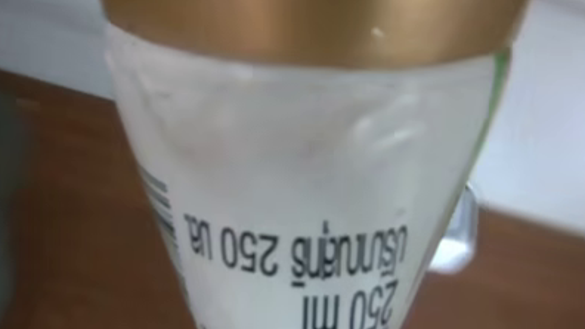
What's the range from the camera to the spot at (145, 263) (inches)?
I'd say 23.3 inches.
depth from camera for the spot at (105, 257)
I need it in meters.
Maybe 0.581 meters.
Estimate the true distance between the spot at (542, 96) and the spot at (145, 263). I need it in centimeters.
Roughly 53.9 centimeters in a straight line.
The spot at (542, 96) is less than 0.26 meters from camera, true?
Nope
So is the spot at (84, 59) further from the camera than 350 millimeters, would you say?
Yep
